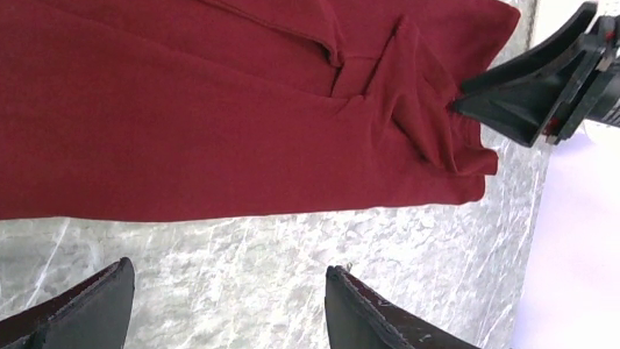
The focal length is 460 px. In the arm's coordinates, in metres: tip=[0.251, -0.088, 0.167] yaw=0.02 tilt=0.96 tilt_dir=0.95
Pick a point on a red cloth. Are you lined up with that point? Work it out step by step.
Red cloth: at (101, 78)
Going straight down, the gripper lands at: (70, 216)
Offset right in the image ≈ 0.022 m
Offset up in the image ≈ 0.080 m
Image right, in the arm's axes = (cos(yaw), sin(yaw)) = (cos(0.02), sin(0.02)) = (1.000, 0.020)
Image up, in the arm's axes = (-sin(yaw), cos(yaw)) = (-0.020, 1.000)
Move = offset right × image right + offset up × image up = 0.022 × (1.000, 0.020) + 0.080 × (-0.020, 1.000) = (0.020, 0.080) m
Target = tip + move = (0.251, -0.088) + (0.020, 0.080) = (0.271, -0.008) m
Distance to move = √(0.020² + 0.080²) = 0.082 m
Lined up (within 0.02 m)? 0.082 ≥ 0.02, so no
